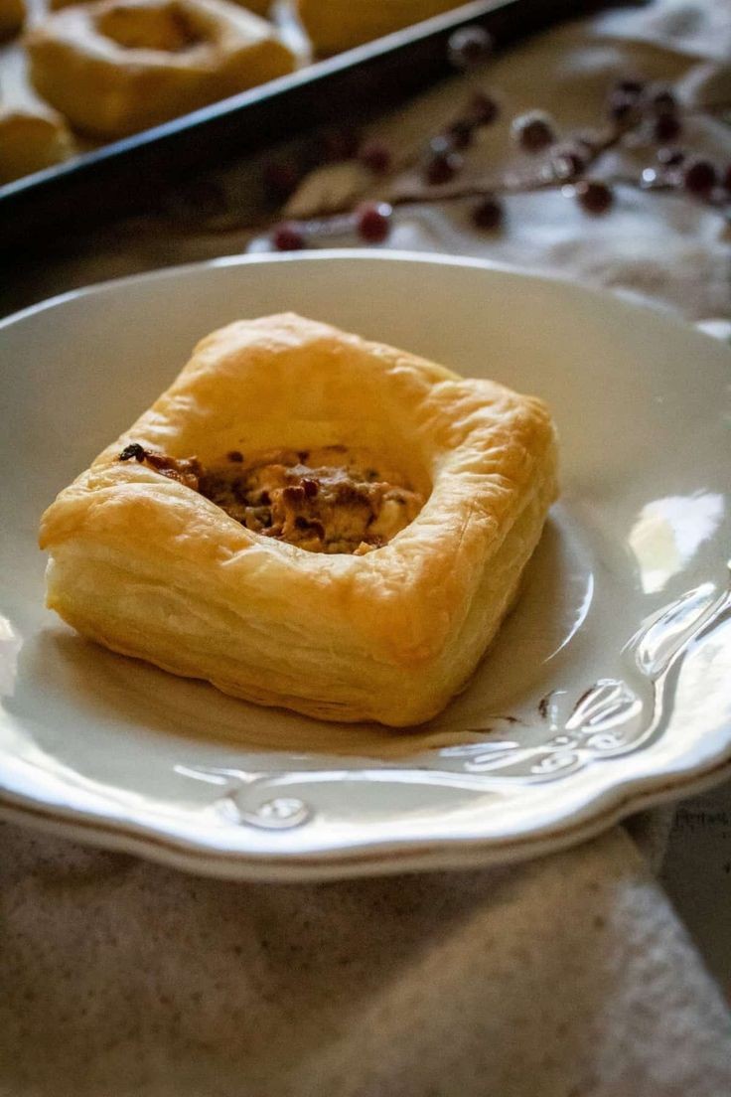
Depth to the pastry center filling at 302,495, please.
0.344 m

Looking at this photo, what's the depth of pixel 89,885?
0.306 m

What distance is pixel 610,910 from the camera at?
0.292 m

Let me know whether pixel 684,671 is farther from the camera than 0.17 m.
Yes

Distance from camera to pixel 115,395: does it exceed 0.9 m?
No

